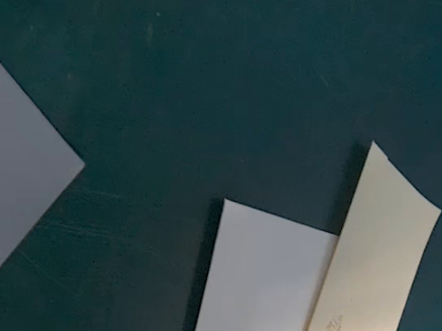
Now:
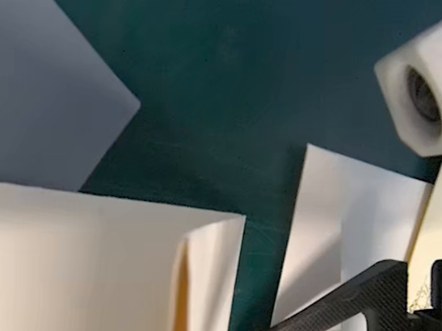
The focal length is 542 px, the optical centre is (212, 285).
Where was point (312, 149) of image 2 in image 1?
[229, 203]
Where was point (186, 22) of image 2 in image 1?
[124, 103]
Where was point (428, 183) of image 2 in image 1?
[334, 235]
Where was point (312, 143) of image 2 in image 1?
[229, 198]
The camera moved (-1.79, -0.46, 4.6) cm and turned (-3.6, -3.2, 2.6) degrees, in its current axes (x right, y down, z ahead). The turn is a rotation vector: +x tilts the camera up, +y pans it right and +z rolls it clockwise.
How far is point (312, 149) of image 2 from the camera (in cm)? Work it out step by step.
Match in image 1: (229, 203)
Lens distortion: small, but non-square pixels can throw off triangulation
Estimated depth ≈ 20.5 cm
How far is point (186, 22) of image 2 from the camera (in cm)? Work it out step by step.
Match in image 1: (124, 103)
Lens distortion: small, but non-square pixels can throw off triangulation
Estimated depth ≈ 16.0 cm
